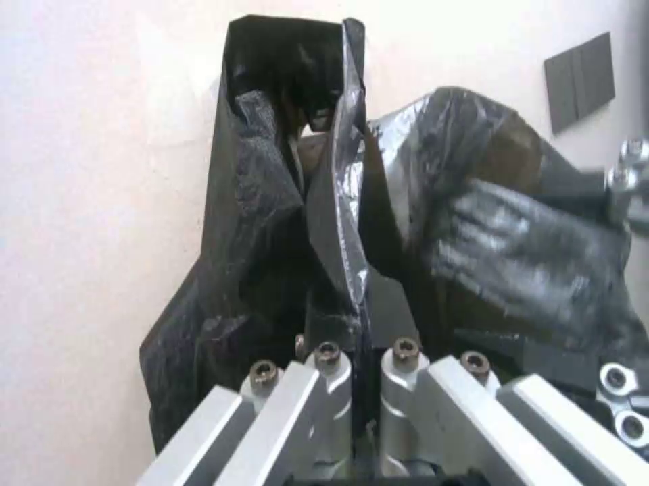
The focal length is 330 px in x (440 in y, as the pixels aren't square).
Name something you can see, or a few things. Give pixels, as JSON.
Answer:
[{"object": "film", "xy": [345, 222]}]

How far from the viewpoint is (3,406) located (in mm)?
254
